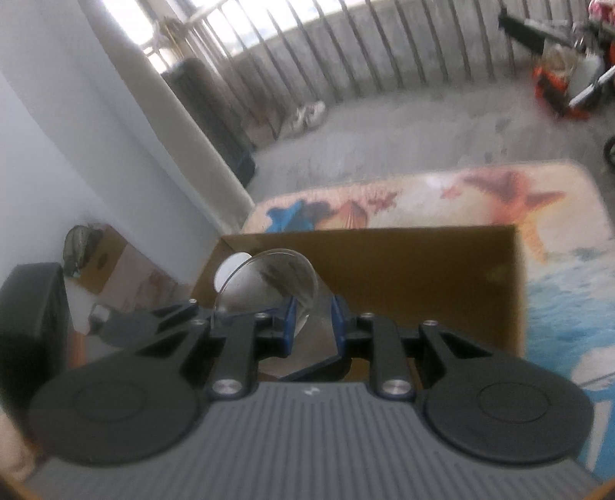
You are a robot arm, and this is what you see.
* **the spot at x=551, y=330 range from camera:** 21 centimeters.
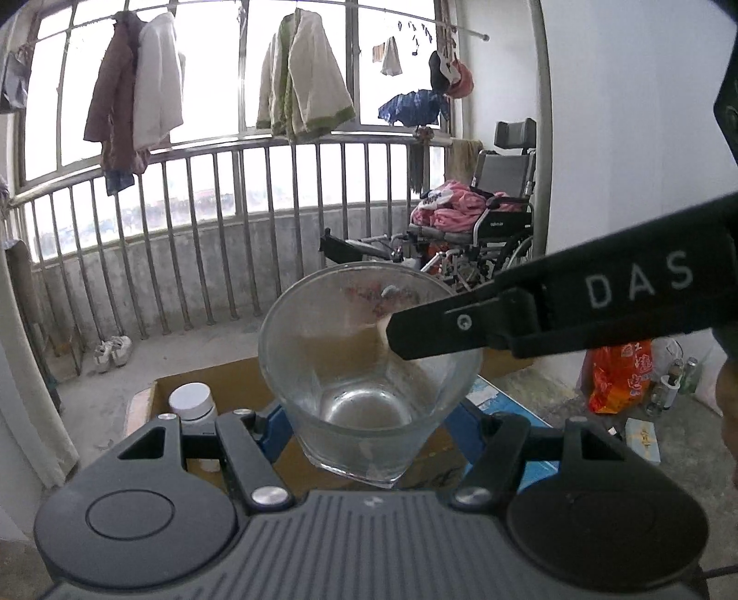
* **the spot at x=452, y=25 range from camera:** 153 centimeters.
